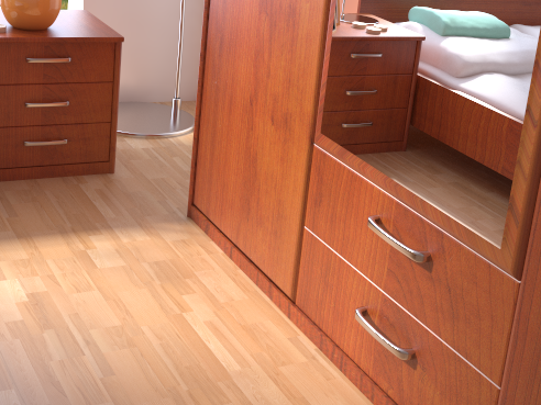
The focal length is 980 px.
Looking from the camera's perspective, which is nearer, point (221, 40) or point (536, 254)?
point (536, 254)

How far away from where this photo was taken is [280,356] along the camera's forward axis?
82.8 inches

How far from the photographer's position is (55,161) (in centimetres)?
291

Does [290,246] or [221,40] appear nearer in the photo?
[290,246]

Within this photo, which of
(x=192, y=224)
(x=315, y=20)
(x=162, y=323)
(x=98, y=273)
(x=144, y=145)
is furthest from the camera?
(x=144, y=145)

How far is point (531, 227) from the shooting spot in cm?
150

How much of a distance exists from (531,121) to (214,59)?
1.20 metres

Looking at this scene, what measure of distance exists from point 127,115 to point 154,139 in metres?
0.23

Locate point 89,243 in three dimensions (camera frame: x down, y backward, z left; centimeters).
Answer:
(10, -254, 46)

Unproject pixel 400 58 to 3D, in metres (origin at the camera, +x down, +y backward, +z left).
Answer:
(-0.26, -1.76, -0.24)

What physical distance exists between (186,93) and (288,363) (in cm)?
192

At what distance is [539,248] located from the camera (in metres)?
1.48

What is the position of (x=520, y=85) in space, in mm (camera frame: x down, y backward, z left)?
(-181, -1476, -386)

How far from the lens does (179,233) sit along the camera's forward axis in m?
2.64

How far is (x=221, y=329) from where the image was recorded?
2.18 m

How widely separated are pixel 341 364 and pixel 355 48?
0.66m

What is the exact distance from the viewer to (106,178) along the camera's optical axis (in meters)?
2.96

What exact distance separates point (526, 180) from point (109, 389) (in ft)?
3.01

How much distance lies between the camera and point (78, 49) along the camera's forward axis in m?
2.81

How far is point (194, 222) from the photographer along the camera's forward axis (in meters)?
2.72

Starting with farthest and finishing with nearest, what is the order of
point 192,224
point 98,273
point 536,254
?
point 192,224 > point 98,273 > point 536,254

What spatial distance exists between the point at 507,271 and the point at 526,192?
0.14m
